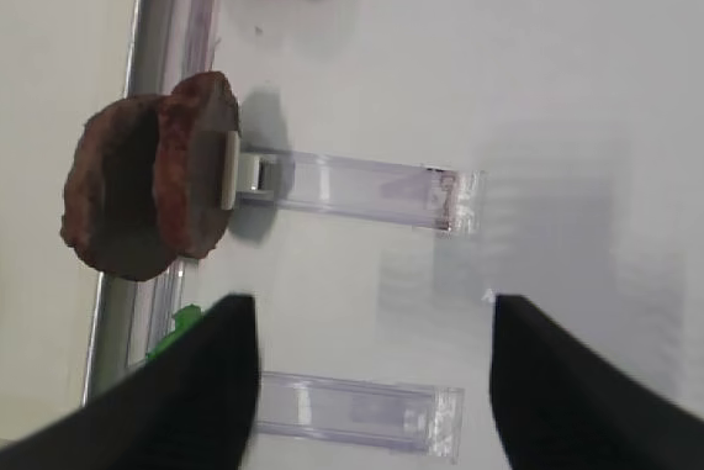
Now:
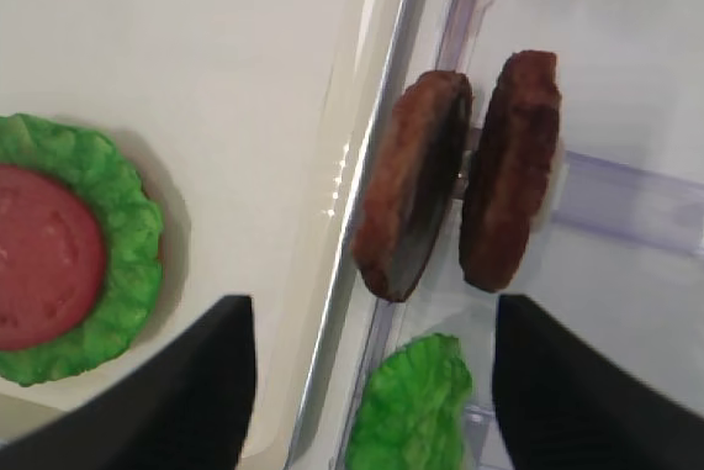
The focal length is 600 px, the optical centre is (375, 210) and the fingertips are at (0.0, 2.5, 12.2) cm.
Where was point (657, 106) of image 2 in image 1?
[355, 110]
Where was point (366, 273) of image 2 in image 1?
[75, 247]
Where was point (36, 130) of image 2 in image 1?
out of view
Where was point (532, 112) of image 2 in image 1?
[171, 110]
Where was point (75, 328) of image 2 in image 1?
out of view
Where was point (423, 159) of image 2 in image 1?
[103, 157]
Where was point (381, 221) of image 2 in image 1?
[74, 204]
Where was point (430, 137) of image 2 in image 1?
[111, 140]
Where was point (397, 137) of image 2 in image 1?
[81, 141]
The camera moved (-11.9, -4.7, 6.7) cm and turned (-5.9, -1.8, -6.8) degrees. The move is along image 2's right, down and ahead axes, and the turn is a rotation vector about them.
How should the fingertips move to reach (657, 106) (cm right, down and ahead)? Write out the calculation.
Match in image 1: (355, 110)
Lens distortion: small
With the camera's turn undone = (355, 110) rotated by (5.9, 1.8, 6.8) degrees = (390, 45)
Parallax in x = 390 - 657 = -267 px
Pixels from centre = 390 - 375 = 15 px
Depth = (focal length * move right - pixels from centre * move ahead) / parallax = (600 * (-11.9) - 15 * 6.7) / (-267) = (-7140 - 100.5) / (-267) = -7240.5 / (-267) = 27.1 cm
Right of the camera ~ 12.6 cm
Down from the camera ~ -4.6 cm
Offset = (right, down, depth) - fingertips = (12.6, -4.6, 27.1) - (0.0, 2.5, 12.2) = (12.6, -7.1, 14.9) cm
Between the fingers? no
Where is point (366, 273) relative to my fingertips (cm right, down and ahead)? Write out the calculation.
Match in image 1: (75, 247)
Lens distortion: small
With the camera's turn undone = (75, 247) rotated by (5.9, 1.8, 6.8) degrees = (99, 151)
Parallax in x = 99 - 366 = -267 px
Pixels from centre = 99 - 375 = -276 px
Depth = (focal length * move right - pixels from centre * move ahead) / parallax = (600 * (-11.9) - (-276) * 6.7) / (-267) = (-7140 - (-1849.2)) / (-267) = -5290.8 / (-267) = 19.8 cm
Right of the camera = (x - centre x) * depth / focal length = (366 - 375) * 19.8 / 600 = -0.3 cm
Down from the camera = (y - centre y) * depth / focal length = (273 - 210) * 19.8 / 600 = 2.1 cm
Offset = (right, down, depth) - fingertips = (-0.3, 2.1, 19.8) - (0.0, 2.5, 12.2) = (-0.3, -0.4, 7.6) cm
Between the fingers? no
